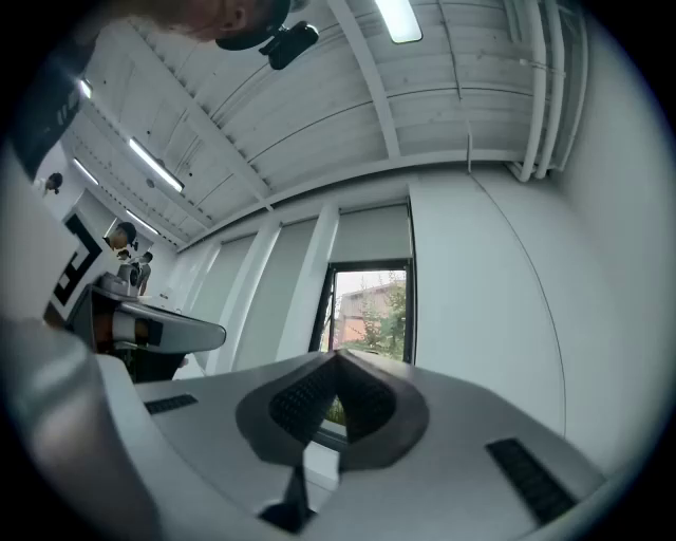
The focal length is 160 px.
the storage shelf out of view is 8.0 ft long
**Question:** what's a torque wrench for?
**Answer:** it's for tightening bolts or nuts to a specific torque so they aren't too loose or too tight.

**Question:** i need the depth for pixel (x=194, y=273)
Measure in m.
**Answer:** Close to 2.65 m.

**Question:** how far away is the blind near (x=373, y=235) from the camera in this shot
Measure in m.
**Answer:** I'd say 1.41 m.

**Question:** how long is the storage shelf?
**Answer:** 8.0 ft

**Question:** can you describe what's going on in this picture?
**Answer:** it's a fisheye view of a bright indoor space with white walls, a white beamed ceiling and long strip lights. a grey gripper-like device with dark textured pads fills the bottom, and a similar looking grey device is off to the left. part of a person wearing a dark cap shows at the top left, and an uncovered bit of window looks out on some greenery and a building.

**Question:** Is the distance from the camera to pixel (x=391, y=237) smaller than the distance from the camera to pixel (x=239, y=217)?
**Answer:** Yes.

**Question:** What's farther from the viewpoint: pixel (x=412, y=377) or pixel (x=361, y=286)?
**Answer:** Pixel (x=361, y=286), by depth.

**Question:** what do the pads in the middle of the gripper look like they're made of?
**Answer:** they look like dark textured rubber or plastic.

